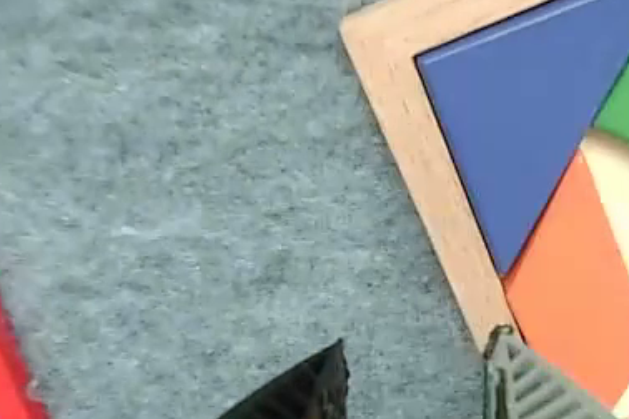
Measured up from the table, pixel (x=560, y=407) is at 58 millimeters.
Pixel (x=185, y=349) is 0 millimeters above the table.
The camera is 142 millimeters above the table.
